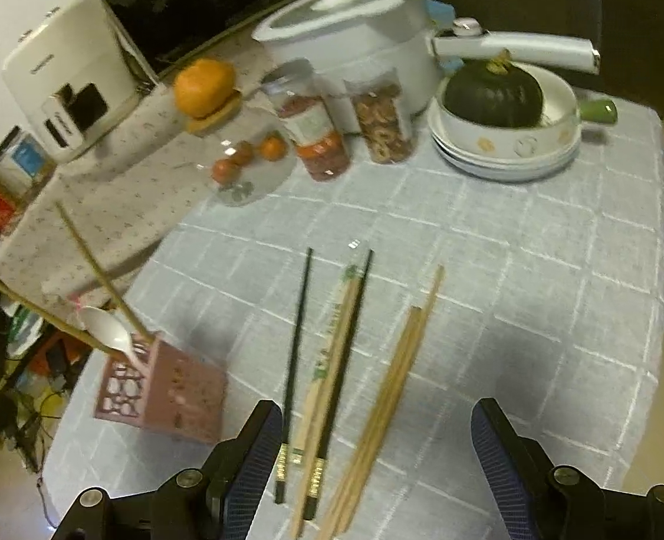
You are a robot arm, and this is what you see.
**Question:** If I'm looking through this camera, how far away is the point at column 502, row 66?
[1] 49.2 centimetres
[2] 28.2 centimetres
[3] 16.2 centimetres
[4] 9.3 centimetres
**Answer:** 2

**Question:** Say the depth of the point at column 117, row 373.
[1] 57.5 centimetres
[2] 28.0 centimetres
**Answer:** 2

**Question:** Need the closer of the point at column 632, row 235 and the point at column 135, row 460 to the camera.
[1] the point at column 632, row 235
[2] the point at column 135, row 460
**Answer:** 1

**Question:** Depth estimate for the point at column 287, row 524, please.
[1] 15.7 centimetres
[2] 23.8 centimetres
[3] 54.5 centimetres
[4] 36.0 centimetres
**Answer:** 2

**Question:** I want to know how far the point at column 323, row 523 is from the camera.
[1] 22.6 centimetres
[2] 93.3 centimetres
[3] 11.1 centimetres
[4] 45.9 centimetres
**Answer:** 1

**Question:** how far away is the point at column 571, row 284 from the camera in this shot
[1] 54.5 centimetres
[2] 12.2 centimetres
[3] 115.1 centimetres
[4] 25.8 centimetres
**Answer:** 4

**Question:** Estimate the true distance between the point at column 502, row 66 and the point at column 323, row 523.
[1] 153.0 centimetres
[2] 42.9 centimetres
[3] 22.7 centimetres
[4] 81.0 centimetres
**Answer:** 2

